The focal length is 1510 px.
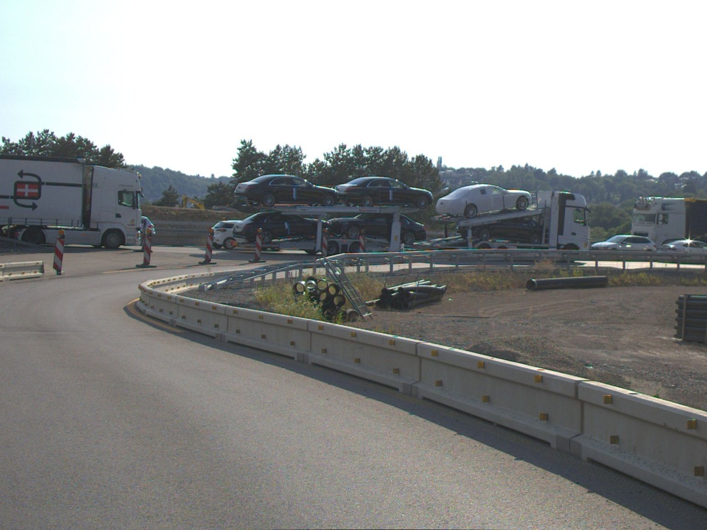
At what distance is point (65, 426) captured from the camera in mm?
11931

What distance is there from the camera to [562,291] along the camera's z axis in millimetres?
65178

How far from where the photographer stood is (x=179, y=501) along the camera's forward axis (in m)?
8.69

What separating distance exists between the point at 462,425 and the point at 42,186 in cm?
5795

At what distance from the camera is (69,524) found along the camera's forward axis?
8014 millimetres

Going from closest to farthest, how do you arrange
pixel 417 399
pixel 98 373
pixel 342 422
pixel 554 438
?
pixel 554 438 < pixel 342 422 < pixel 417 399 < pixel 98 373

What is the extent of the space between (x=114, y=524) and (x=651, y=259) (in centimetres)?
7018

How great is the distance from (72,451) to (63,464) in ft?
2.66

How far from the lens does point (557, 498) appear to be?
346 inches

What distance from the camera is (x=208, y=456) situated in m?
10.4

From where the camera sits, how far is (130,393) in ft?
47.6

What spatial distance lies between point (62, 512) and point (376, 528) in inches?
71.5

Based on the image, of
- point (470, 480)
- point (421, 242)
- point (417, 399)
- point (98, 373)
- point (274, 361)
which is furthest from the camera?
point (421, 242)

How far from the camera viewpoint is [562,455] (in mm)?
10500

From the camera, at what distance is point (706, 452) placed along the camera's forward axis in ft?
27.6

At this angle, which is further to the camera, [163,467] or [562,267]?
[562,267]

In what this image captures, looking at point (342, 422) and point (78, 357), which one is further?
point (78, 357)

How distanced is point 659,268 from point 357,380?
2397 inches

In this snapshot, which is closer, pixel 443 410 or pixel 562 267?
pixel 443 410

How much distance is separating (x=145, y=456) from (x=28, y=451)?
90cm

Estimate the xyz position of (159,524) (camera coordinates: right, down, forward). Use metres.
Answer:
(-1.03, 1.36, 8.02)

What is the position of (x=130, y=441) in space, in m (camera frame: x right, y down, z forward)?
(-1.65, 1.29, 11.17)

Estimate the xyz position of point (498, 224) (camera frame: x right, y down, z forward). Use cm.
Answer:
(758, -209, 7909)
